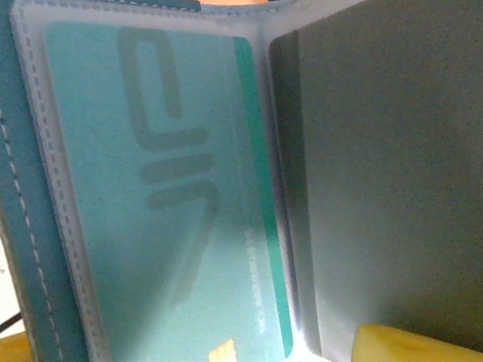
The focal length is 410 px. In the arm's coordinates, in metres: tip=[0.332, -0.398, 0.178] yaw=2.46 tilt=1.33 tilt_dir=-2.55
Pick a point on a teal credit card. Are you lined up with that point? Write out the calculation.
Teal credit card: at (160, 235)
Where the gripper would land if lowered vertically: (215, 343)
Offset right in the image ≈ -0.031 m
Offset up in the image ≈ 0.008 m
Image right, in the arm's axes = (cos(yaw), sin(yaw)) = (cos(2.46), sin(2.46)) = (-0.777, 0.630)
Image up, in the arm's axes = (-sin(yaw), cos(yaw)) = (-0.630, -0.777)
Move = offset right × image right + offset up × image up = -0.031 × (-0.777, 0.630) + 0.008 × (-0.630, -0.777) = (0.019, -0.026) m
Goal = tip + move = (0.332, -0.398) + (0.019, -0.026) = (0.351, -0.424) m
Distance to move = √(0.019² + (-0.026)²) = 0.032 m
Lined up (within 0.02 m)? 0.032 ≥ 0.02, so no
